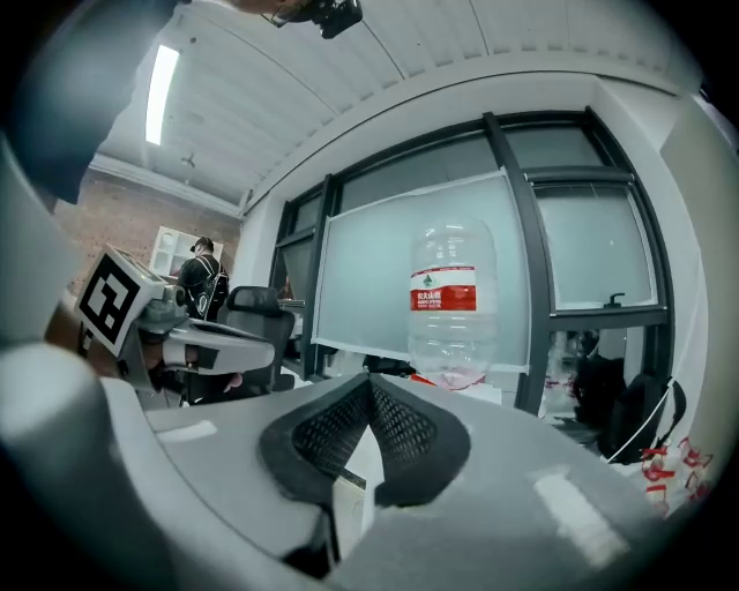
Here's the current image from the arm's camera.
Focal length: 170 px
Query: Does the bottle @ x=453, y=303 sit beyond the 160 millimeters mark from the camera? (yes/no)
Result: Yes.
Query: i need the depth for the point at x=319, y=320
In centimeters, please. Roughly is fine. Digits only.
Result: 152
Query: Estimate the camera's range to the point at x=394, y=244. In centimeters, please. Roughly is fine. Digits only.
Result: 120
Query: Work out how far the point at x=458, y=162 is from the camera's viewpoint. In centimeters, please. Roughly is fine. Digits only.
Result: 107
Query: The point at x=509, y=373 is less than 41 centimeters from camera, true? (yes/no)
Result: No.
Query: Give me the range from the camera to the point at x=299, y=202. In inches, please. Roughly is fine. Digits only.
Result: 83
